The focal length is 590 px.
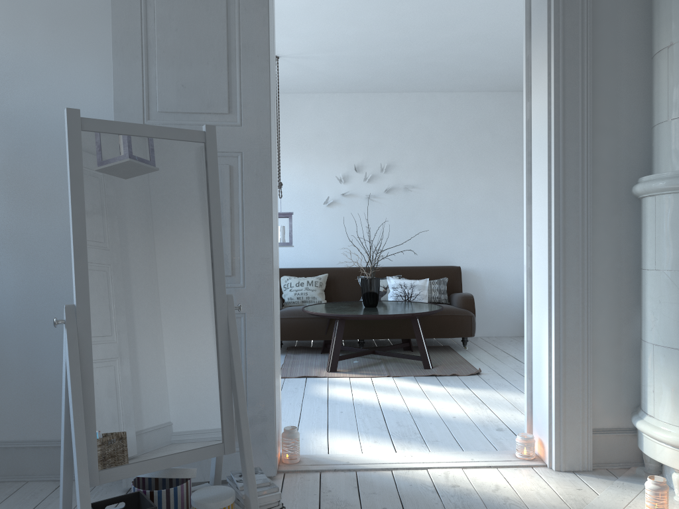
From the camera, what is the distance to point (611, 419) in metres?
2.80

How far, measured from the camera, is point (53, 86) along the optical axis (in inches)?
106

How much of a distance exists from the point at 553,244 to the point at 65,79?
2.37 m

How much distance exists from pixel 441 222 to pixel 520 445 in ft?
13.5

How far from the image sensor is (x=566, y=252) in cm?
271

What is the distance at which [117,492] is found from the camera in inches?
101

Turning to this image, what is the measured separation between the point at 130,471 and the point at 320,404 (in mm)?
2235

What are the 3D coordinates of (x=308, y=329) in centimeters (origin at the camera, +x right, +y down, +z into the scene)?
(-30, 62, 575)

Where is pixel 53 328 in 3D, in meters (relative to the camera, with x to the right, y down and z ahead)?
(-1.33, 0.29, 2.73)

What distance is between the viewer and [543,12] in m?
2.77

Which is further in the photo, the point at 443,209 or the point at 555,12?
the point at 443,209

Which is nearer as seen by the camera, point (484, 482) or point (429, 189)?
point (484, 482)

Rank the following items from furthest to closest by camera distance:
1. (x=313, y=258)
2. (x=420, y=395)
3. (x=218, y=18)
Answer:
(x=313, y=258) > (x=420, y=395) > (x=218, y=18)

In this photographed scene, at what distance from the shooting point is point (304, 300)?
622cm

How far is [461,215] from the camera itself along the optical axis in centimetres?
674

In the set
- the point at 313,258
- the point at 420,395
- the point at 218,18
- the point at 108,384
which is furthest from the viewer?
the point at 313,258

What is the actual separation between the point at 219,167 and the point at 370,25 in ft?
8.68

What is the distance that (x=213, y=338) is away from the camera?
2013 mm

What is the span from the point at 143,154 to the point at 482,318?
546 centimetres

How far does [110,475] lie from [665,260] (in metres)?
2.22

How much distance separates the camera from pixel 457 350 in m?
5.91

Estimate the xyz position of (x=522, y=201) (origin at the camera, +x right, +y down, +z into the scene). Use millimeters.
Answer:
(2105, -737, 6750)
